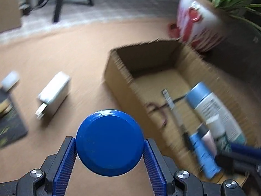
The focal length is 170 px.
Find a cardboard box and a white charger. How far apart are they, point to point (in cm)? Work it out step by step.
Cardboard box: pixel (119, 76), depth ≈ 22.5 cm
White charger: pixel (53, 98), depth ≈ 20.8 cm
Offset across the image ≈ 9.0 cm
Depth offset = 22.5 - 20.8 = 1.7 cm
Total distance = √(offset across the image² + depth offset²) = √(9.0² + 1.7²) = 9.2 cm
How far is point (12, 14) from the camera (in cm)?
29.9
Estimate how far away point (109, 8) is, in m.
0.455
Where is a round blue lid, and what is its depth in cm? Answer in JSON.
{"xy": [109, 143], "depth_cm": 11.3}
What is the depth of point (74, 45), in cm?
32.2
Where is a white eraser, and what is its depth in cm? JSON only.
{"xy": [9, 80], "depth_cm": 23.4}
